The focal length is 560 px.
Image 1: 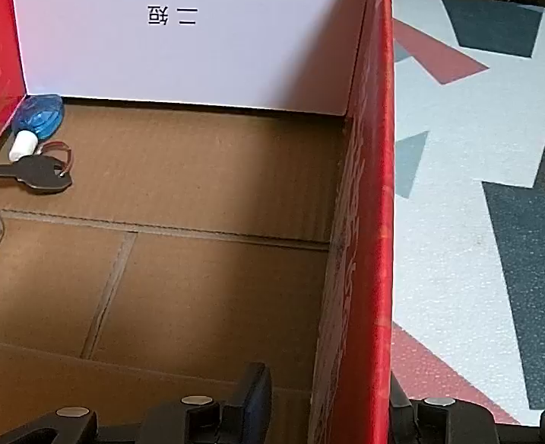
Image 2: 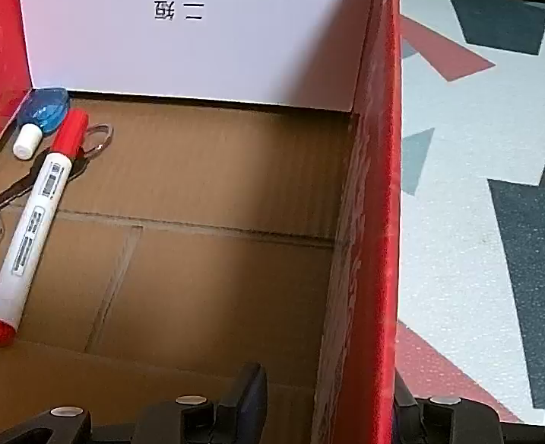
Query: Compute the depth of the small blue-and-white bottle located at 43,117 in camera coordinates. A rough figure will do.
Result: 33 centimetres
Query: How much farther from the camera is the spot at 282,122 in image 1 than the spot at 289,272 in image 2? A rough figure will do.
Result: 8 centimetres
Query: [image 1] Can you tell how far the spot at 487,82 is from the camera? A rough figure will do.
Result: 40 centimetres
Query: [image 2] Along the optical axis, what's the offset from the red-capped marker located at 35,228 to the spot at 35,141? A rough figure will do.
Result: 5 centimetres
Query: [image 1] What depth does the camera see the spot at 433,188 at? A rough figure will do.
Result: 32 centimetres
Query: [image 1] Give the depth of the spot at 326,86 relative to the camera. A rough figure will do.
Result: 32 centimetres
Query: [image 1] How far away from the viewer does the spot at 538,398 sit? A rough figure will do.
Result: 23 centimetres
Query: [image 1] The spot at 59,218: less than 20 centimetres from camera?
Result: no
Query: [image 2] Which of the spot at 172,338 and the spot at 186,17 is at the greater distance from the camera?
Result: the spot at 186,17
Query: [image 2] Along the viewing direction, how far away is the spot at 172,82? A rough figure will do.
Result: 34 centimetres
